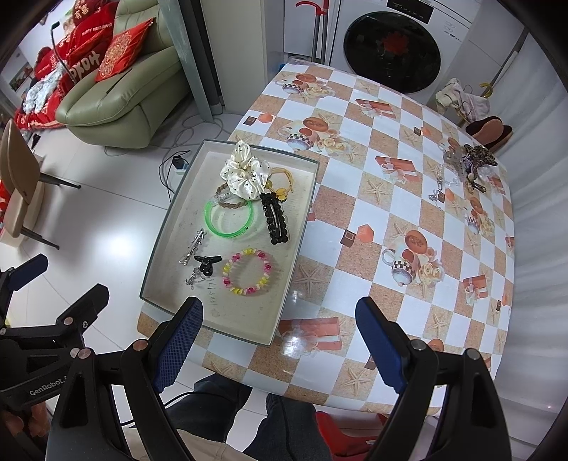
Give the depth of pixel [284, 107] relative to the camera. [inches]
16.0 in

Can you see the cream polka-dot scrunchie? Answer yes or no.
Yes

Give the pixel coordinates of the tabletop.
[355, 227]

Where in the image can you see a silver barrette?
[194, 248]

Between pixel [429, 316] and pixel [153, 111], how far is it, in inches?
46.9 in

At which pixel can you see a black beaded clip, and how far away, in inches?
[275, 220], 12.6 in

